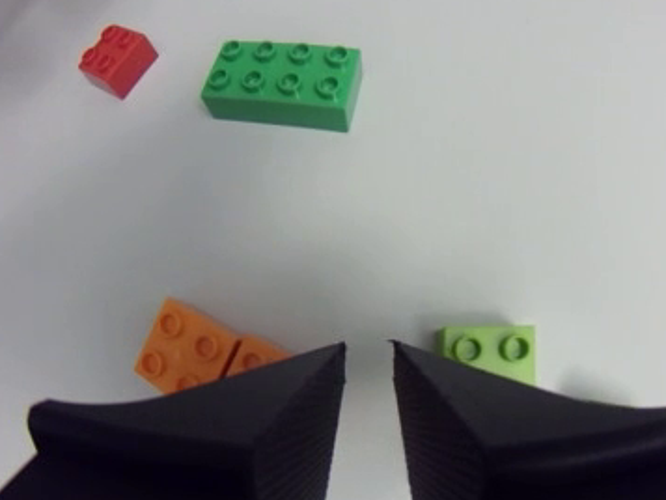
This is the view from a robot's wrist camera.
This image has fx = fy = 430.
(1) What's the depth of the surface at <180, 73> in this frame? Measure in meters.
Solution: 0.19 m
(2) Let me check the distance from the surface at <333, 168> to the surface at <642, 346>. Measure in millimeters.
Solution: 149 mm
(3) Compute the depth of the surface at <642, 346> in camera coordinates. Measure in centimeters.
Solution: 14 cm
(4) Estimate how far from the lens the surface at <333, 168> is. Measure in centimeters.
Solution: 17 cm
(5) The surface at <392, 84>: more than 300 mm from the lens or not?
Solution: no
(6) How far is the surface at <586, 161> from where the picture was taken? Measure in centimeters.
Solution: 16 cm
